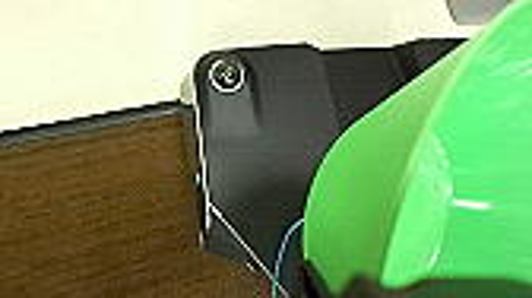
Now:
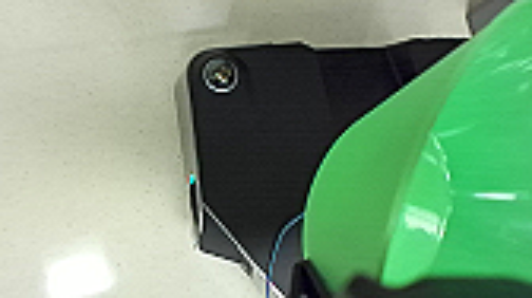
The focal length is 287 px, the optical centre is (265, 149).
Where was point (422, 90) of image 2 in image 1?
on the gripper
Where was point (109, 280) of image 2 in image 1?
out of view
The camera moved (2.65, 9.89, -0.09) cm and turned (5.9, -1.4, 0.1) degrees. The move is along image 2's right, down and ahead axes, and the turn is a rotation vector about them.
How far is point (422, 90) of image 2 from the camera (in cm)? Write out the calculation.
Same point in image 1: it moves with the camera, so can't triangulate
Depth by eye: about 10.8 cm
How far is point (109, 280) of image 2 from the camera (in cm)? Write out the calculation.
Same point in image 1: out of view, so can't triangulate
Depth by eye: about 67.1 cm
